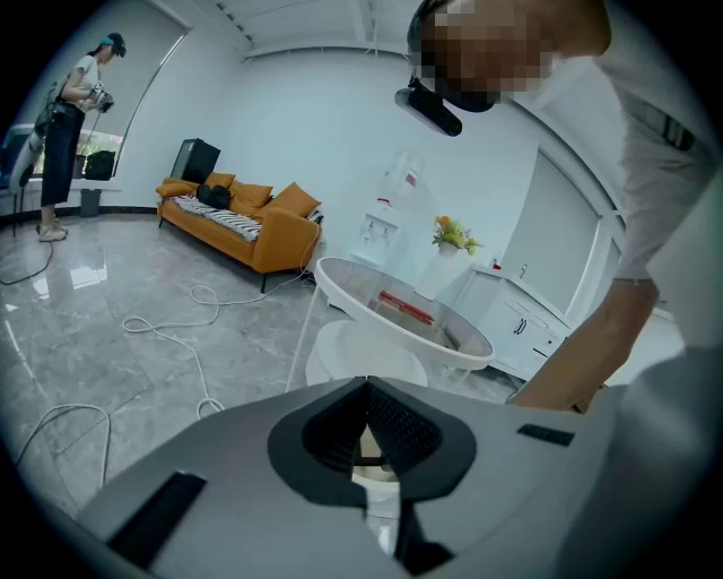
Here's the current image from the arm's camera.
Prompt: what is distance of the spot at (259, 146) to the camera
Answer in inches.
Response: ~52.0 in.

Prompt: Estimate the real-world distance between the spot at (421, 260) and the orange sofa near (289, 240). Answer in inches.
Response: ~41.4 in.

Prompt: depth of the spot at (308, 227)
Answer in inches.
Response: ~48.0 in.

